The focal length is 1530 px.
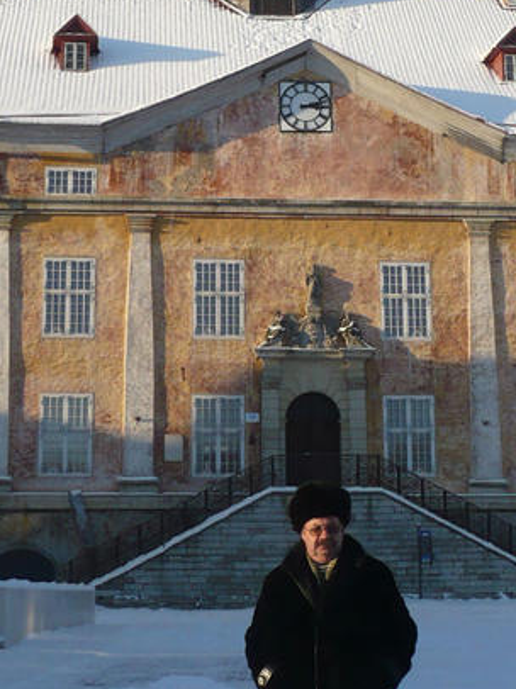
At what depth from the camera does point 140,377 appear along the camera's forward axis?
36.3m

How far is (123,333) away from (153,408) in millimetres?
1927

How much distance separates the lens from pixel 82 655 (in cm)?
1798

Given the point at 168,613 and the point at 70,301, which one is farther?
the point at 70,301

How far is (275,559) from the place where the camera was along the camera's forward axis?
31878 mm

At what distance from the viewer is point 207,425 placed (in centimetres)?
3660

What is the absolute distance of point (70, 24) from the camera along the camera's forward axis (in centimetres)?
3928

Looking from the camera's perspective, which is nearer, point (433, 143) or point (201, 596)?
point (201, 596)

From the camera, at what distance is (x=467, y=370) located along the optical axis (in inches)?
1466

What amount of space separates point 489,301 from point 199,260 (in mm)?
7130

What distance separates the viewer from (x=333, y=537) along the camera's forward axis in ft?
20.8

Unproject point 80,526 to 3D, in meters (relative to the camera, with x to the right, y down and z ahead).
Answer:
(-4.03, 4.12, 35.29)

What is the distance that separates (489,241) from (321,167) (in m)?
4.53

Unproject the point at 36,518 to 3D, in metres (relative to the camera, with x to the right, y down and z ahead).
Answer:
(-5.09, 3.97, 35.61)

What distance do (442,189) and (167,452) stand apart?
9295 millimetres

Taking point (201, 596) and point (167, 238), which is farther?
point (167, 238)

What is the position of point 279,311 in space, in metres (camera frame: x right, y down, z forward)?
(0.51, -0.80, 36.95)

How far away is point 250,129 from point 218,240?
2.88 meters

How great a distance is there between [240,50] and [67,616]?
804 inches

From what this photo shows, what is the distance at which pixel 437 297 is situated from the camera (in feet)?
123

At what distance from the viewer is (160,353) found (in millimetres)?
36586
